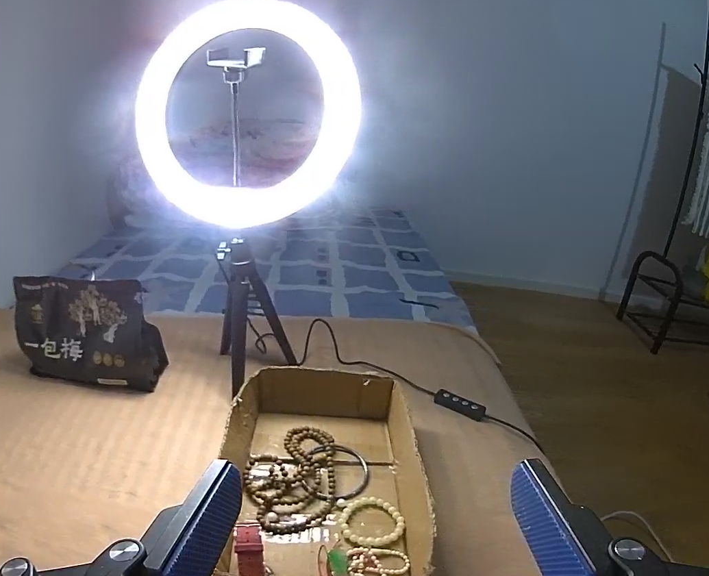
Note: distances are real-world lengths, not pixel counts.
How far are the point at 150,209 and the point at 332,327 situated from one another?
2.697 feet

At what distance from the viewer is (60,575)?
5.7cm

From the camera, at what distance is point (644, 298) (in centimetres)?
192.3

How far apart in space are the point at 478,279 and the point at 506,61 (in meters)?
1.01

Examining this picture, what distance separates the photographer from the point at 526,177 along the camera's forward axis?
1730mm

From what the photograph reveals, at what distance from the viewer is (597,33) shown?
1436mm

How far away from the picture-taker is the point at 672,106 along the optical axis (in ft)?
5.08

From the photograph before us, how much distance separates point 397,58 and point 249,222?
139.7 centimetres

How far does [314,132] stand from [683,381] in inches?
65.09

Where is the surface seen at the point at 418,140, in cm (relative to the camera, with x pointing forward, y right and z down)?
(166.3, 25.7, -61.6)

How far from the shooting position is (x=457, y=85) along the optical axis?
61.91 inches

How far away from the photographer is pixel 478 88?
157.6 centimetres

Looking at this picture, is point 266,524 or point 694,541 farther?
point 694,541

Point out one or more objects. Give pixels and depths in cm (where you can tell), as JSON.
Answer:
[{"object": "cream bead bracelet", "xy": [375, 520]}, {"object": "shallow cardboard box", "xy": [406, 418], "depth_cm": 41.1}, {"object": "black snack bag", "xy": [84, 335], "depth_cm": 47.7}, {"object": "dark bangle", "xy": [348, 469]}, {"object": "red strap", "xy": [250, 551], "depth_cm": 24.8}, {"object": "small tripod", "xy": [239, 314], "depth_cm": 49.5}]

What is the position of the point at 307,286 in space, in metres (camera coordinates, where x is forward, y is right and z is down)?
(0.882, -0.099, -0.004)

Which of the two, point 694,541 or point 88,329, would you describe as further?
point 694,541

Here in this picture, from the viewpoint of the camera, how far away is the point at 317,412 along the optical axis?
48.0cm
